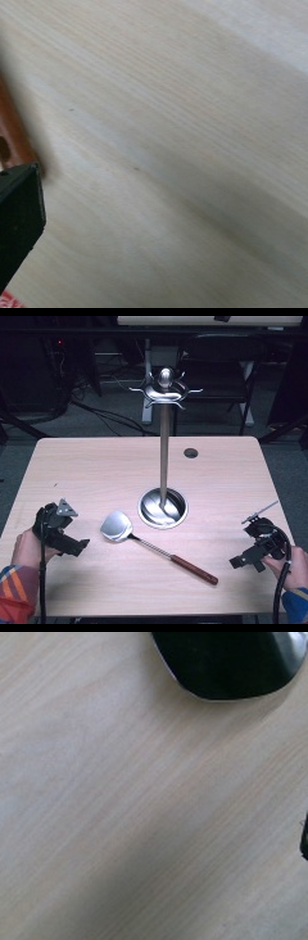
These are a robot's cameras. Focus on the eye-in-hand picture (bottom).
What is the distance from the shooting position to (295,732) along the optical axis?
0.176m

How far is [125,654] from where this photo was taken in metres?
0.182

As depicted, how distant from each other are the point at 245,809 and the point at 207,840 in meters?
0.022

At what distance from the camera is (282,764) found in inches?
6.80

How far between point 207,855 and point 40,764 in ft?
0.287

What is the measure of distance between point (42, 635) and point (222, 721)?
0.103 m

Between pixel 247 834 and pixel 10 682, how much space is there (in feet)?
0.448

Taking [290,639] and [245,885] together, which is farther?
[290,639]

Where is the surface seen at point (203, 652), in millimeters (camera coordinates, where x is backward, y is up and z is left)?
(-180, 65, -24)

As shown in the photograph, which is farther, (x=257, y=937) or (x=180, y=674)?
(x=180, y=674)

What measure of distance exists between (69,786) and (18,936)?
2.77 inches

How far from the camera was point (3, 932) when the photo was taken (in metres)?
0.152

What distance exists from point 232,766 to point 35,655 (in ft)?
0.373

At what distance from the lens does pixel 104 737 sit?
0.173m

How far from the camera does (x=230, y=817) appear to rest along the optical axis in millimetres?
167

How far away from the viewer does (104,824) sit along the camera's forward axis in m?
0.164

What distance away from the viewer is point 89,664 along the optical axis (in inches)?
7.11

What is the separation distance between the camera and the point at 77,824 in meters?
0.163

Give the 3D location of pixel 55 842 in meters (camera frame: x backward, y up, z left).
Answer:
(-0.161, -0.026, 0.045)

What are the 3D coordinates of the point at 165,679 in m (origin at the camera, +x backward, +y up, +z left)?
(-0.180, 0.053, -0.005)
